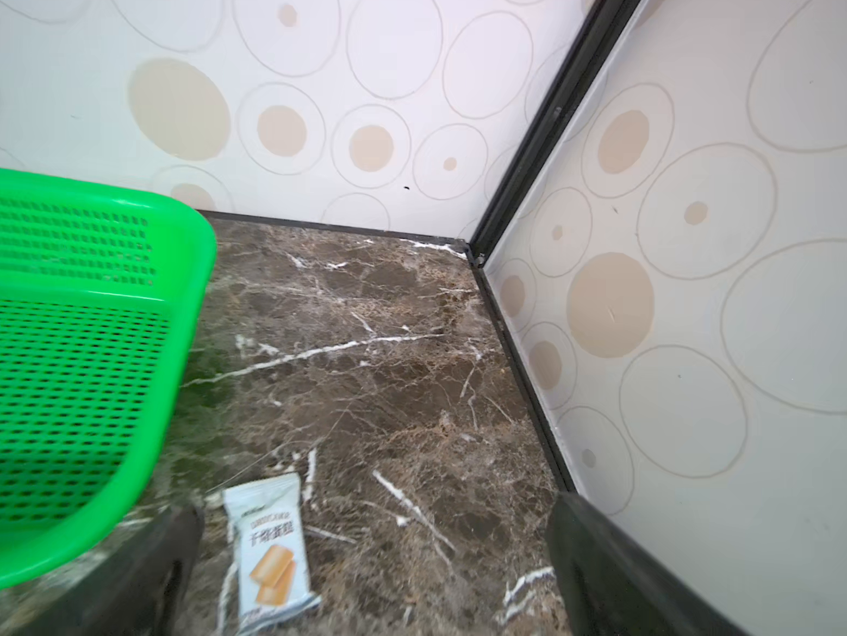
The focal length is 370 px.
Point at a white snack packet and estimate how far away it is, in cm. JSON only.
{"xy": [261, 505], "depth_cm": 26.9}
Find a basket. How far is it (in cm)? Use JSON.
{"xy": [33, 283], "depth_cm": 33.5}
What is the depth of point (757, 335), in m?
0.269
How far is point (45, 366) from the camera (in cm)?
29.8
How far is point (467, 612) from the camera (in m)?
0.269
